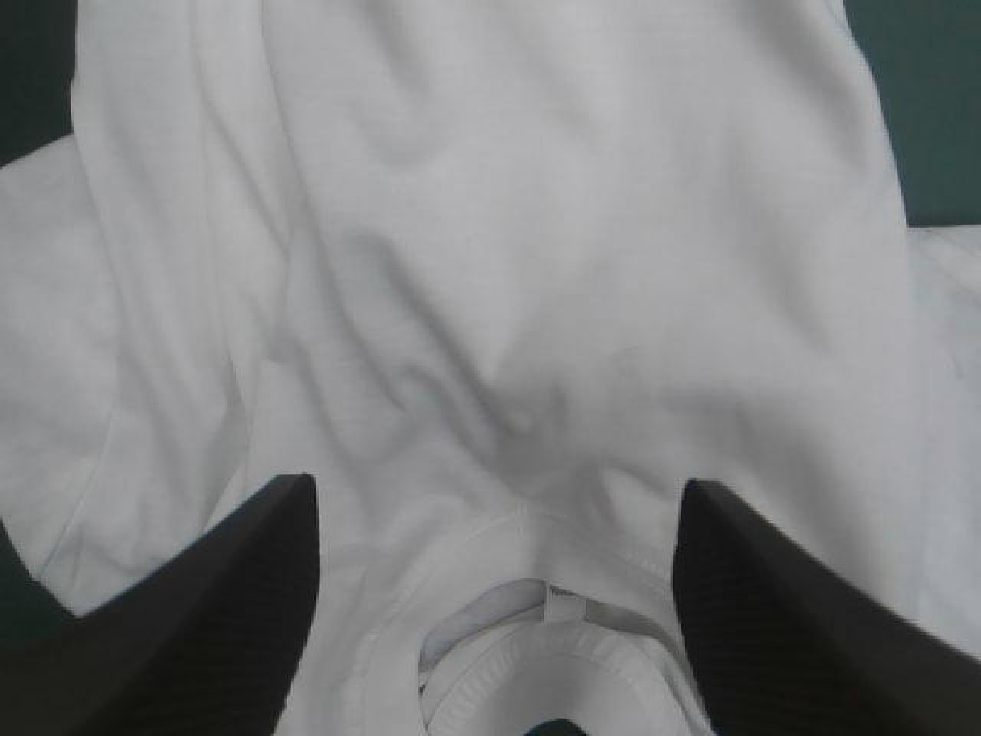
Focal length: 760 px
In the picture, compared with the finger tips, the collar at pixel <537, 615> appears lower.
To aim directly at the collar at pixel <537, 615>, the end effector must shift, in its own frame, down.
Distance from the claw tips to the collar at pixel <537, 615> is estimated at 125 mm.
